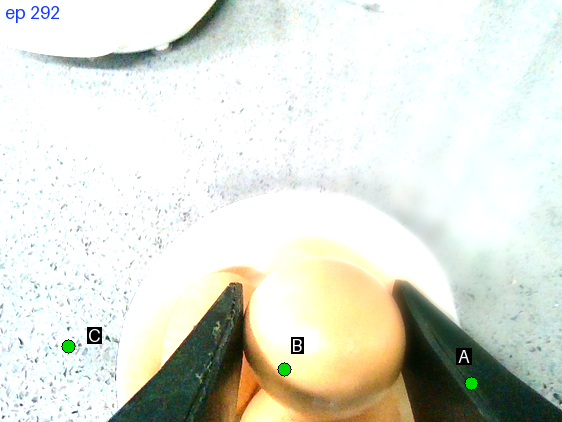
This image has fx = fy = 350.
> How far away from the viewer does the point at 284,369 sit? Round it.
3 in
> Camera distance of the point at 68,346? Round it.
7 in
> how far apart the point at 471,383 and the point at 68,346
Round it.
7 in
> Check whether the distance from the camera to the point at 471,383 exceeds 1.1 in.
yes
